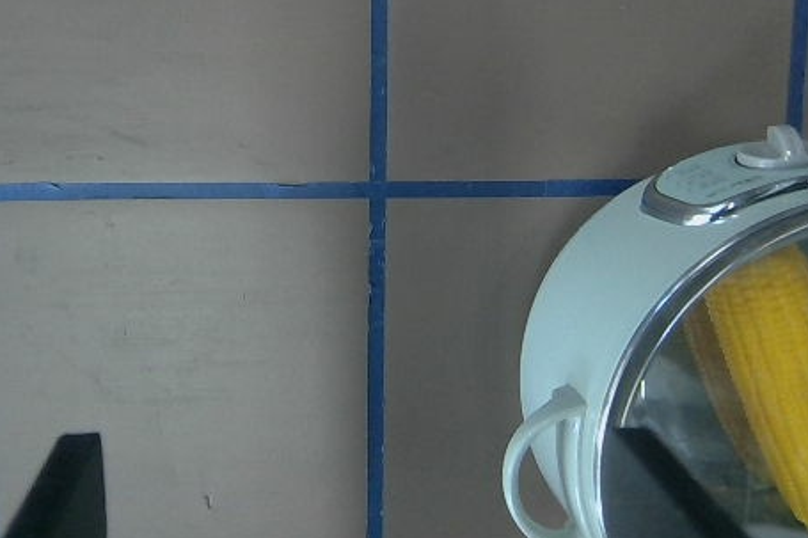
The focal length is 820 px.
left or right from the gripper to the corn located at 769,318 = Right.
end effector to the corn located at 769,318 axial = 22.6 centimetres.
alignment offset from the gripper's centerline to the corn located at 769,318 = Right 21.9 centimetres and down 4.5 centimetres.
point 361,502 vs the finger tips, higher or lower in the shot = Lower.
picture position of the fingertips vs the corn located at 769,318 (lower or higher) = Lower.
